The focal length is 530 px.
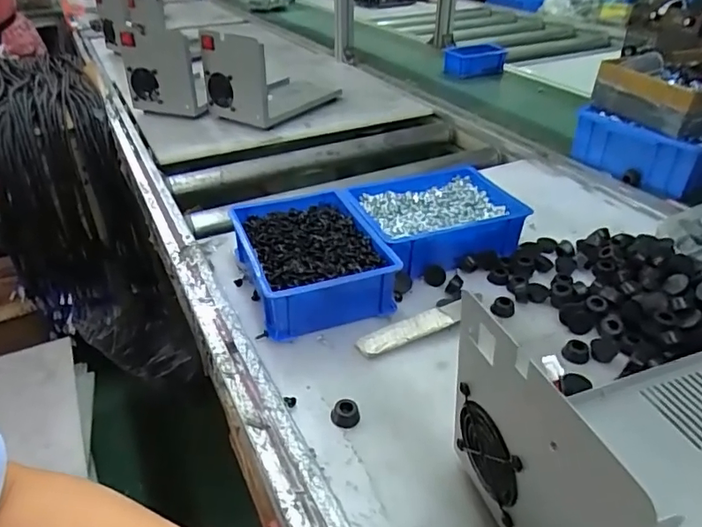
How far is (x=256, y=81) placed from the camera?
0.958 m

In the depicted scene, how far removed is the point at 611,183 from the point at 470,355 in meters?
0.623

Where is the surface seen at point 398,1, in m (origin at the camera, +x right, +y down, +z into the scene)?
(0.220, -1.219, 2.457)

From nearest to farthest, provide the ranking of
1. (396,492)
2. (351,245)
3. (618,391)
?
(396,492)
(618,391)
(351,245)

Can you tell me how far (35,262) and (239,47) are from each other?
0.645 m

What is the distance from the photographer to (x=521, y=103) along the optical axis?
1.252 metres

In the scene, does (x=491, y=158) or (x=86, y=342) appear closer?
(x=491, y=158)

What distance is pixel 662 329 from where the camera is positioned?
0.511 meters

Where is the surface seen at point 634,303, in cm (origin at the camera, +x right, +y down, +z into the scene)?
(28.7, 4.1, 54.5)

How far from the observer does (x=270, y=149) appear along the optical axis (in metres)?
0.980

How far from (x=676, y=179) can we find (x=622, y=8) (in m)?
1.675

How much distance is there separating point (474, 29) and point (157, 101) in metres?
1.537

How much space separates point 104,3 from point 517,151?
123.9 centimetres

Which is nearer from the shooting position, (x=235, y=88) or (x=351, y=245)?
(x=351, y=245)

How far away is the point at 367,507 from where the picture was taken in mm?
388

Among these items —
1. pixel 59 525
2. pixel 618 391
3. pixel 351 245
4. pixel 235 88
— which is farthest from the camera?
pixel 235 88

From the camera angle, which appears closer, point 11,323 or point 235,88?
point 235,88

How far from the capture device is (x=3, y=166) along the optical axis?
103.4 centimetres

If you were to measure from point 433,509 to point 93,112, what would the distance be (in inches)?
41.97

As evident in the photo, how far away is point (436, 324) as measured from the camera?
543 millimetres

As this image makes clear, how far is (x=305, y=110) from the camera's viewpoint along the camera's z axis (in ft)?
3.646

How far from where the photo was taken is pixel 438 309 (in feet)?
1.845

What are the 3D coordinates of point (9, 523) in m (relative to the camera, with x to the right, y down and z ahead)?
(-0.190, 0.144, 0.285)
